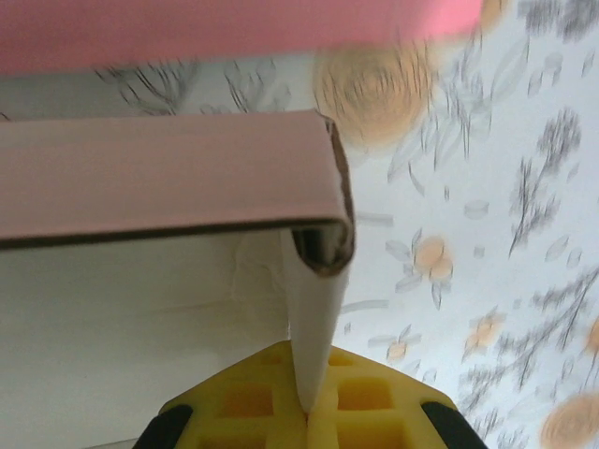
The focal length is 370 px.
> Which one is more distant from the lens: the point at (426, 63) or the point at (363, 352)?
The point at (363, 352), by depth.
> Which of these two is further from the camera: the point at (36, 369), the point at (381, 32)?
That would be the point at (36, 369).
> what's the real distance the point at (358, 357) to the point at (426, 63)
92 mm or so.
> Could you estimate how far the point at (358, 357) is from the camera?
It's about 81 mm away.
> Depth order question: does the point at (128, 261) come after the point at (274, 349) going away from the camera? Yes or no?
yes
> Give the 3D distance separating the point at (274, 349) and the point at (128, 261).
It's about 58 mm.
